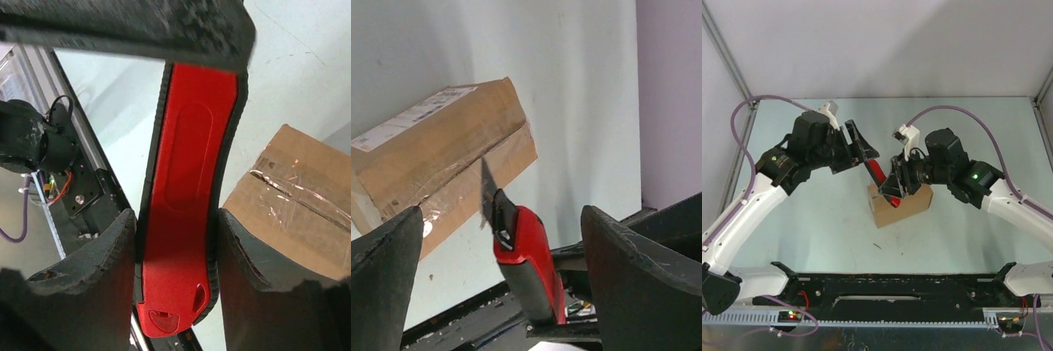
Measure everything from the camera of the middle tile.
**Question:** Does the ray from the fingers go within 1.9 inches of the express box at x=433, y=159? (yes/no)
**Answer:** no

